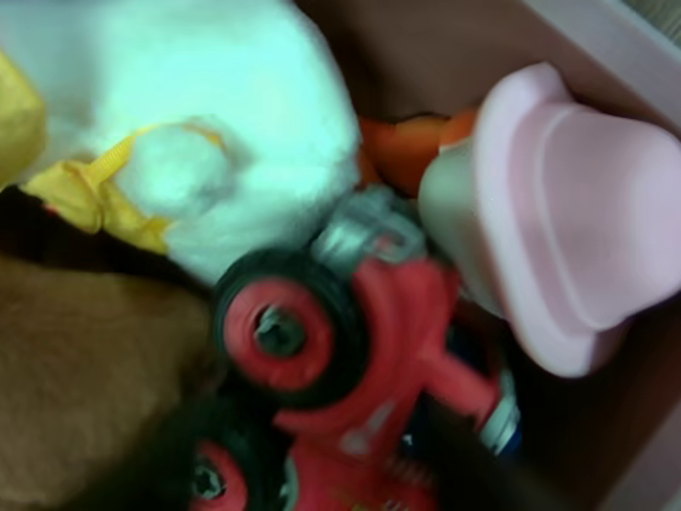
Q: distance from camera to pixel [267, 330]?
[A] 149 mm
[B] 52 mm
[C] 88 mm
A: C
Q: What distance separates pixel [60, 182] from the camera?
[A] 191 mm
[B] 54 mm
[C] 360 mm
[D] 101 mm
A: D
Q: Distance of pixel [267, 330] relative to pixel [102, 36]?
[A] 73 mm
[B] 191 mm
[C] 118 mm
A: A
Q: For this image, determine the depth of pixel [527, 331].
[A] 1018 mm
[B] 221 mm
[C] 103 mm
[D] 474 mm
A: C
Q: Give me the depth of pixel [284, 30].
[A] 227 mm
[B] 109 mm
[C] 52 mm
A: B
